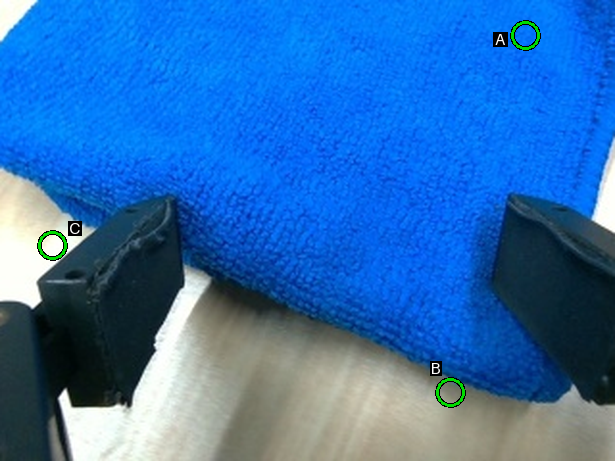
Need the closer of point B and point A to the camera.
Point B is in front.
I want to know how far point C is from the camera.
It's 118 millimeters away.
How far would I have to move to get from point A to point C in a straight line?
I'd say 145 millimeters.
